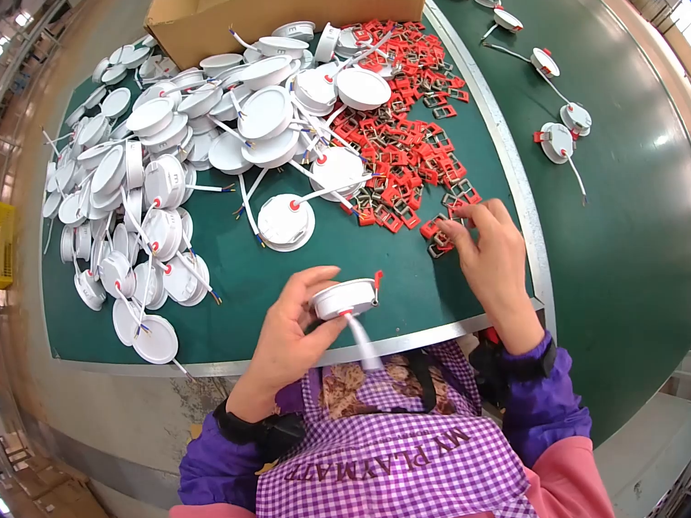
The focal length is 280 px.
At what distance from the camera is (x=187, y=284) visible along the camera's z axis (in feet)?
1.03

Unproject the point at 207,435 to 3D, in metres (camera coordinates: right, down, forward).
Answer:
(-0.152, 0.197, 0.238)

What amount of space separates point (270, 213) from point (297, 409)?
0.26 metres

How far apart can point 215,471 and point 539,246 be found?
51.1 cm

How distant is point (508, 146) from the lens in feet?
1.14

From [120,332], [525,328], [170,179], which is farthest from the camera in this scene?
[120,332]

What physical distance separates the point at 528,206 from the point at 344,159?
0.27m

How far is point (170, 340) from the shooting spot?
0.986 ft

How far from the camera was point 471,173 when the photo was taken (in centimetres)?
34.0

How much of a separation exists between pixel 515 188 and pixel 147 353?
1.840 ft

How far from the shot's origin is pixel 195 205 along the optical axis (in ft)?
1.14

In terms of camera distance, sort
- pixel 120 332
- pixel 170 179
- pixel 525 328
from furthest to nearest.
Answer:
pixel 120 332, pixel 170 179, pixel 525 328

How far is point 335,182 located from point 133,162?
252 mm

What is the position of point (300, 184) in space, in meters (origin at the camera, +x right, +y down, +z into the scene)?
(-0.057, -0.095, 0.345)

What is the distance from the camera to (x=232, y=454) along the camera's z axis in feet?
0.76

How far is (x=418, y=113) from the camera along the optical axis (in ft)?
1.15

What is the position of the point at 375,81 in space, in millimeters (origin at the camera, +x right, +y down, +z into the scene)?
(41, -238, 321)

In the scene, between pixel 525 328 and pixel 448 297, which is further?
pixel 448 297

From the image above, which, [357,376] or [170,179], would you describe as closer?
[170,179]

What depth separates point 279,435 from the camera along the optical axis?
26.1cm

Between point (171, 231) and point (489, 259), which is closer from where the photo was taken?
point (489, 259)

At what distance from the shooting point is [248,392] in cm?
24.1

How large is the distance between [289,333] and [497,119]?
0.42 meters
